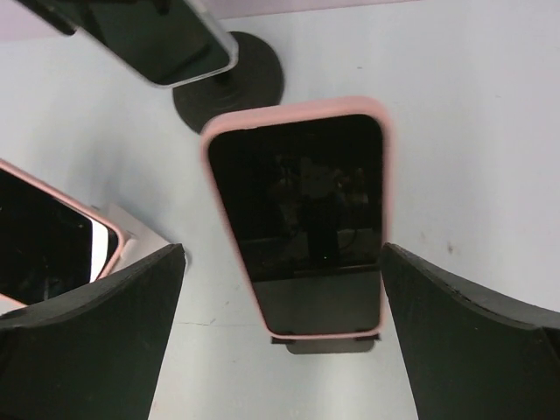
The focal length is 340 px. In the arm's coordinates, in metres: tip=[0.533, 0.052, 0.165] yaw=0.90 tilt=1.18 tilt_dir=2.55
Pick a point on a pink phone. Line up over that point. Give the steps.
Pink phone: pixel (298, 172)
Where the gripper would land: (289, 258)
Offset right in the image: about 0.011 m
Offset up in the image: about 0.028 m
Image right, in the arm's axes = (cos(yaw), sin(yaw)) = (cos(0.90), sin(0.90)) = (0.622, 0.783)
Image up, in the arm's axes = (-sin(yaw), cos(yaw)) = (-0.783, 0.622)
Move = offset right * image right + offset up * image up = 0.011 * (0.622, 0.783) + 0.028 * (-0.783, 0.622) = (-0.015, 0.026) m
New position = tip + move = (0.533, 0.052) + (-0.015, 0.026) = (0.518, 0.078) m
Distance to move = sqrt((-0.015)^2 + 0.026^2) = 0.030 m
Lined up before moving (within 0.02 m)? 0.030 >= 0.02, so no
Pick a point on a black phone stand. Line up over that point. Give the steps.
Black phone stand: pixel (254, 85)
Where the gripper would land: (289, 258)
Offset right in the image: about -0.048 m
Offset up in the image: about 0.178 m
Image right, in the arm's axes = (cos(yaw), sin(yaw)) = (cos(0.90), sin(0.90)) = (0.622, 0.783)
Image up, in the arm's axes = (-sin(yaw), cos(yaw)) = (-0.783, 0.622)
Move = offset right * image right + offset up * image up = -0.048 * (0.622, 0.783) + 0.178 * (-0.783, 0.622) = (-0.169, 0.073) m
New position = tip + move = (0.533, 0.052) + (-0.169, 0.073) = (0.364, 0.125) m
Distance to move = sqrt((-0.169)^2 + 0.073^2) = 0.184 m
Lined up before moving (within 0.02 m)? 0.184 >= 0.02, so no
